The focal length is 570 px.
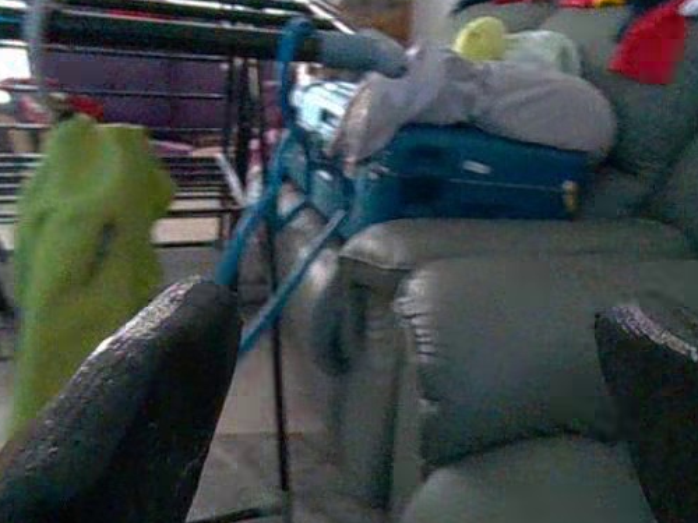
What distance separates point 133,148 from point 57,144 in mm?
48

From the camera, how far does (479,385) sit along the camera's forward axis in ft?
1.90

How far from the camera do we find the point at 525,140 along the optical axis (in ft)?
3.14

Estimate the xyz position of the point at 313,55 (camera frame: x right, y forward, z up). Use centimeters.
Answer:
(-2.3, 37.6, 13.6)

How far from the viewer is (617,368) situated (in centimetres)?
9.1

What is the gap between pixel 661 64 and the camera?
1.00 meters

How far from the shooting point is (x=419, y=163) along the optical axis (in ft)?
2.95

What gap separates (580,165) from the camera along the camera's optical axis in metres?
1.00

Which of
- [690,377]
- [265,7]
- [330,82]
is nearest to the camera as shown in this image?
[690,377]

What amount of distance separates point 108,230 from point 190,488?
306 mm

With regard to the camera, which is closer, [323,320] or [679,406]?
[679,406]

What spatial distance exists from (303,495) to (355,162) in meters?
0.61

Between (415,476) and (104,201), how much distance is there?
1.507 feet

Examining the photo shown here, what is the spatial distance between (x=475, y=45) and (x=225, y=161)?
57.6 centimetres

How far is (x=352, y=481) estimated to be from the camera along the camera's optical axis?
3.145 feet

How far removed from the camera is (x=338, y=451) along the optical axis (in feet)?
3.46

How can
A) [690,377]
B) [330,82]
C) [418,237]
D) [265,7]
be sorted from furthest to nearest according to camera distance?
[330,82], [418,237], [265,7], [690,377]

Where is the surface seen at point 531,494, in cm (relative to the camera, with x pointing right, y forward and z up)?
(17.6, 52.7, -22.5)

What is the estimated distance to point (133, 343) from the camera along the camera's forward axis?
71 mm

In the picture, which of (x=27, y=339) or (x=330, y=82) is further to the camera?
(x=330, y=82)

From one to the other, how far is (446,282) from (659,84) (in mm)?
658

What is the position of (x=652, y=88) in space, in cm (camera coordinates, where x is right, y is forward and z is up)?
(55.5, 100.9, 31.6)

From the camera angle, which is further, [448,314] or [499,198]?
[499,198]
